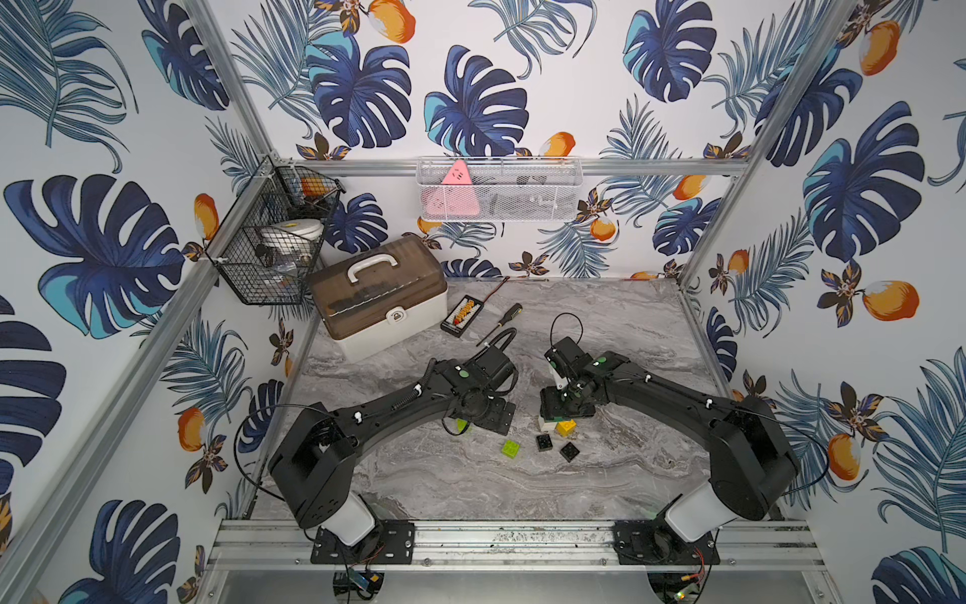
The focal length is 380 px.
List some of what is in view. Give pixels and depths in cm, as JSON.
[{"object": "red black cable", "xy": [505, 279], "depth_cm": 123.6}, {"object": "black bit holder case", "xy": [462, 316], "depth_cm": 111.3}, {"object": "white storage box", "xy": [381, 297], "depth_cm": 90.4}, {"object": "black yellow screwdriver", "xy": [517, 308], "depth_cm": 112.5}]
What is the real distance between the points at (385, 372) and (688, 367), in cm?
82.4
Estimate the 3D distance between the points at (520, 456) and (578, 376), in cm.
31.4
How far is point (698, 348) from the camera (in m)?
1.097
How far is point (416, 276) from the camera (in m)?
0.949
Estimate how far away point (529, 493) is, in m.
0.826
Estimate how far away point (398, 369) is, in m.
1.026
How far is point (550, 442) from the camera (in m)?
0.878
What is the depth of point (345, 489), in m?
0.465
